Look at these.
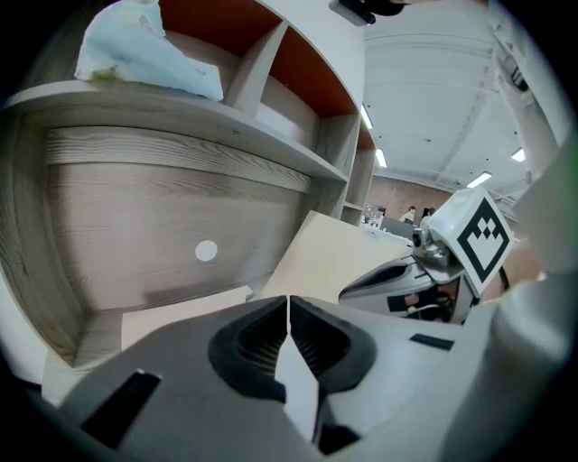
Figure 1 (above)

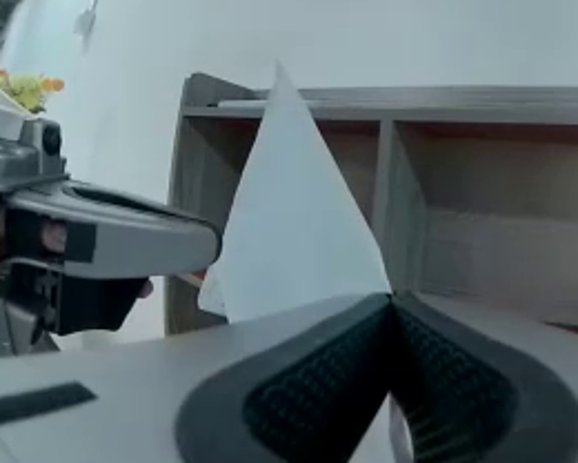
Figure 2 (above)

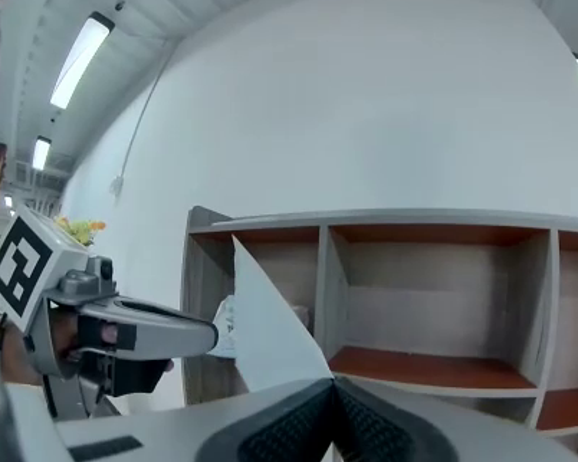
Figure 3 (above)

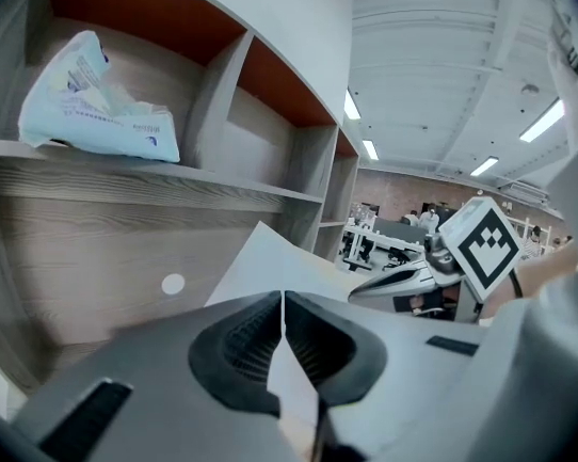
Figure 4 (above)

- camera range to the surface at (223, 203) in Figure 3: 64.2 centimeters
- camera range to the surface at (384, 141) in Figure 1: 267.6 centimeters
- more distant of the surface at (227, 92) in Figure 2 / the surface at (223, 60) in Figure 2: The surface at (223, 60) in Figure 2
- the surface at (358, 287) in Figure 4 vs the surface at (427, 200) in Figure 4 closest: The surface at (358, 287) in Figure 4
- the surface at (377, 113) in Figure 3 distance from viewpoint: 46.1 centimeters
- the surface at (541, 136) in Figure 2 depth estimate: 24.4 centimeters
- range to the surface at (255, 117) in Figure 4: 31.7 centimeters
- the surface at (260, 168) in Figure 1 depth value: 28.3 centimeters
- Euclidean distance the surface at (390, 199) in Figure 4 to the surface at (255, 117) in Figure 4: 530.5 centimeters
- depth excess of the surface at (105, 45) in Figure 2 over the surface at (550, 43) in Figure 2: 74.9 centimeters
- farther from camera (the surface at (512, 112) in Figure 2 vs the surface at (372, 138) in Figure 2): The surface at (372, 138) in Figure 2
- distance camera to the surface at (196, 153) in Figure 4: 17.2 centimeters
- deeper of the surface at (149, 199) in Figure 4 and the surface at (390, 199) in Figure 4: The surface at (390, 199) in Figure 4
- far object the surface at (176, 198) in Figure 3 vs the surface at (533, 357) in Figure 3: The surface at (176, 198) in Figure 3
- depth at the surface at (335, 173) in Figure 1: 29.1 centimeters
